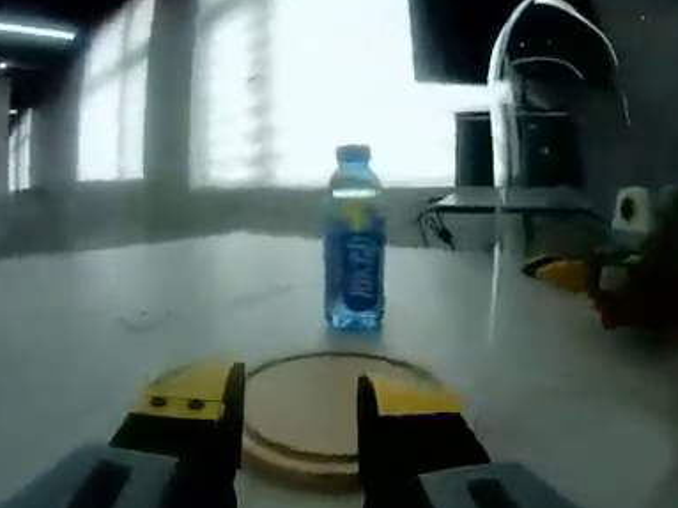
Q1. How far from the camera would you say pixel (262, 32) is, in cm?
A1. 181.0 cm

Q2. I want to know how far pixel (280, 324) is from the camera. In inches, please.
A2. 17.9 in

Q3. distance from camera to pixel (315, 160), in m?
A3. 1.744 m

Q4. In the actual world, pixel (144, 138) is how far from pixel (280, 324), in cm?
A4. 269.9 cm

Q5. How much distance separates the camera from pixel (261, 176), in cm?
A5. 194.2 cm

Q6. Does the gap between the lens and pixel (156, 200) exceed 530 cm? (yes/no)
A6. no

